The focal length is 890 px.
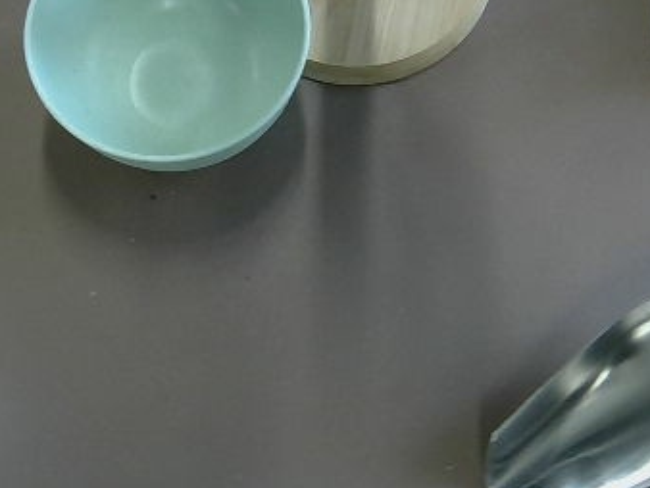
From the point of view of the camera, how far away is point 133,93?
0.46 metres

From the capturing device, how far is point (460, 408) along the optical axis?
42.6cm

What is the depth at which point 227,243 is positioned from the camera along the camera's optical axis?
0.45 metres

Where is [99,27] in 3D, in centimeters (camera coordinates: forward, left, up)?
(45.4, 11.5, 11.0)

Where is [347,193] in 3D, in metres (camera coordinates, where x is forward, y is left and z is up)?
(0.456, -0.011, 0.026)

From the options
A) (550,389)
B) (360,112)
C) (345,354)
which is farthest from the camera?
(360,112)

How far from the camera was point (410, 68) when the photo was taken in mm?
473

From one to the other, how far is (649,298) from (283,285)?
0.18 metres

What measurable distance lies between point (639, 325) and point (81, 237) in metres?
0.27

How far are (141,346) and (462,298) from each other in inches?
6.29

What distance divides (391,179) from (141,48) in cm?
14.7

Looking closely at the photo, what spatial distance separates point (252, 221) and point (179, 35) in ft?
0.35

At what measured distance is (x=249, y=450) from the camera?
0.42 m

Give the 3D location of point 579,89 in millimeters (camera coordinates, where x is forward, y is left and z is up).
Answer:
(475, -132, 80)

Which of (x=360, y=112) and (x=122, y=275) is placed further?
(x=360, y=112)

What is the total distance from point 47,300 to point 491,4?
0.921 ft

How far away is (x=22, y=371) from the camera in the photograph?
426 mm

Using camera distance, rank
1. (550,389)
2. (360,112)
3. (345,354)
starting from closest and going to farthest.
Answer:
(550,389) < (345,354) < (360,112)

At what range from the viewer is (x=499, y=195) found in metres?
0.46

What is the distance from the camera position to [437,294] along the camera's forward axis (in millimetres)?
442

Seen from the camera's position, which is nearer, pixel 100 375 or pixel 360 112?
pixel 100 375

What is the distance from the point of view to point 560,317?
1.444ft

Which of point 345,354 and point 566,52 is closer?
point 345,354
